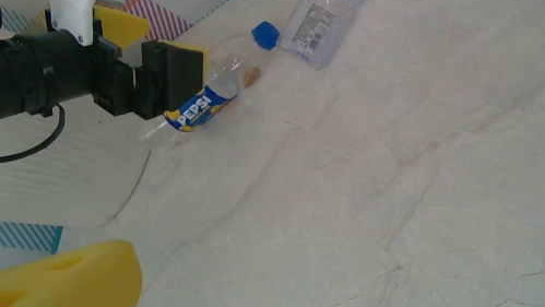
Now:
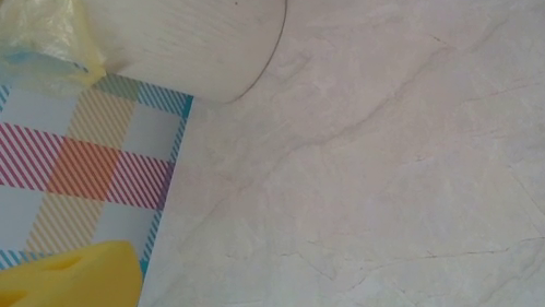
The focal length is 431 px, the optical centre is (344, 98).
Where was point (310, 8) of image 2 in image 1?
hidden
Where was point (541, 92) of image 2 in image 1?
[369, 150]
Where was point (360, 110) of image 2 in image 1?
[231, 200]
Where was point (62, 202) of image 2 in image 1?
out of view
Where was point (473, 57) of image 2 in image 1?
[316, 132]
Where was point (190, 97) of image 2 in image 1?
[59, 229]
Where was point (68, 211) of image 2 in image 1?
out of view
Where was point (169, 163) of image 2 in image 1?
out of view
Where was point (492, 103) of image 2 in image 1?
[335, 167]
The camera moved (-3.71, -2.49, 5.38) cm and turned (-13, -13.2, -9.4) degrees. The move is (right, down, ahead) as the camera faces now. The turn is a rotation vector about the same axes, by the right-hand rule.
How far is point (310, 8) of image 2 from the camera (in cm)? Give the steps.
Match in image 1: hidden, so can't triangulate
Depth by eye ≈ 58.3 cm
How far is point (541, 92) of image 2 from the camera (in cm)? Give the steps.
Match in image 1: (369, 150)
Lens distortion: small
Without the rotation = (369, 150) rotated by (13, 13.2, 9.4) degrees = (470, 64)
Shift in x = 470 - 541 = -71 px
Pixels from centre = 470 - 344 = 126 px
Depth = (focal length × move right - pixels from centre × move ahead) / shift = (431 × (-3.71) - 126 × 5.38) / (-71) = (-1599.01 - 677.88) / (-71) = -2276.89 / (-71) = 32.1 cm
